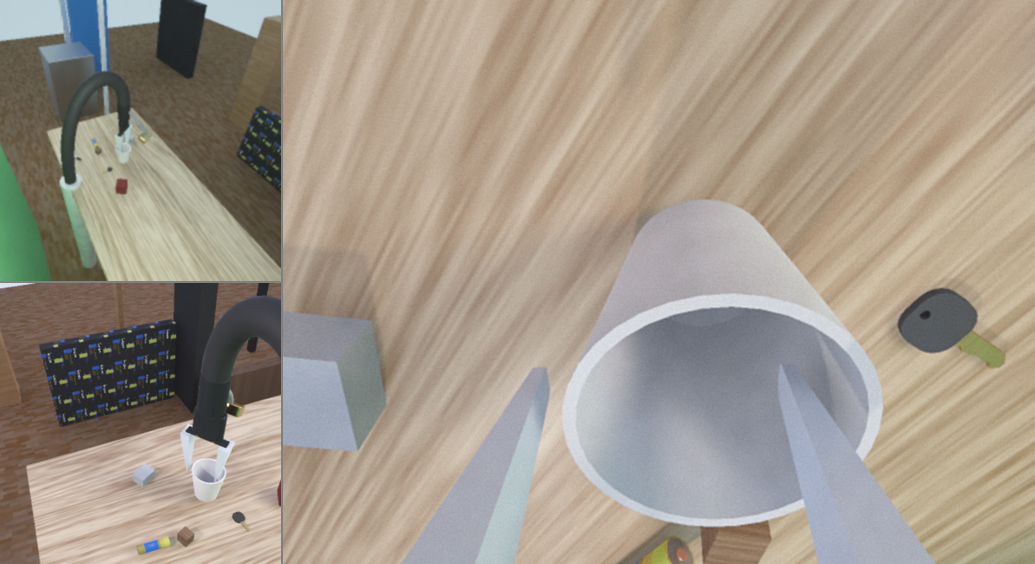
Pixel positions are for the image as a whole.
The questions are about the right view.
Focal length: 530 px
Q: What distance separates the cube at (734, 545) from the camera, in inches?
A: 9.1 inches.
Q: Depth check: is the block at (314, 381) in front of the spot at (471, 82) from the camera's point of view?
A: No.
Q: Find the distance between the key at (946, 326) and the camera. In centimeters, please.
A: 19.6 centimeters.
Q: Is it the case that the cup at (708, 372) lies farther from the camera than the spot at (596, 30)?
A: Yes.
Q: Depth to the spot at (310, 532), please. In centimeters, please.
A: 26.8 centimeters.
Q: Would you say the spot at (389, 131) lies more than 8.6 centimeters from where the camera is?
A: Yes.
